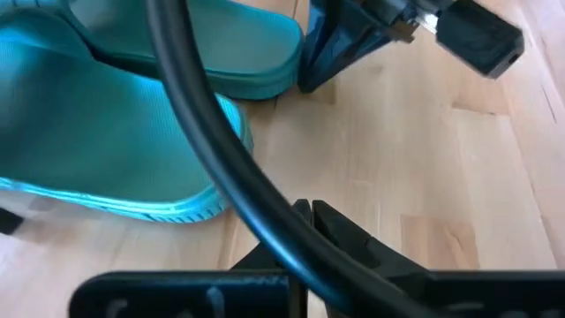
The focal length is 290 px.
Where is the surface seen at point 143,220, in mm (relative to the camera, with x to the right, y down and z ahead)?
(-84, 34, 168)

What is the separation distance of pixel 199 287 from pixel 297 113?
0.606 ft

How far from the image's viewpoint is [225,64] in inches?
7.68

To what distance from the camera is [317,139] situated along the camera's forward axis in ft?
0.66

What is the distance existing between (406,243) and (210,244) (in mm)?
113

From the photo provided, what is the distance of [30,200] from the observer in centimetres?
17.2

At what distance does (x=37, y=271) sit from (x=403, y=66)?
0.935ft

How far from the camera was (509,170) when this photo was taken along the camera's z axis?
193 mm

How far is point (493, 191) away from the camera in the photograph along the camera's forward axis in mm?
185

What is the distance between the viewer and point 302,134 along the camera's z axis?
0.20 metres

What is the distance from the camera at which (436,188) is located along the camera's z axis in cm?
18.4

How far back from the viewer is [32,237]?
0.530 feet

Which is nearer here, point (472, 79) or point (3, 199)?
point (3, 199)

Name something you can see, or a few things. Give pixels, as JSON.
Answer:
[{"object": "smooth black cable", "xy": [212, 151]}]

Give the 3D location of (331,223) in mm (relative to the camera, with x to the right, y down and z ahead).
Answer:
(13, 18, 82)

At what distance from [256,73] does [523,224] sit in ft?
0.64

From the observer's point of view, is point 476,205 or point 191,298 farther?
point 476,205

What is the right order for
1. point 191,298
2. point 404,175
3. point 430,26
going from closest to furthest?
point 191,298, point 430,26, point 404,175
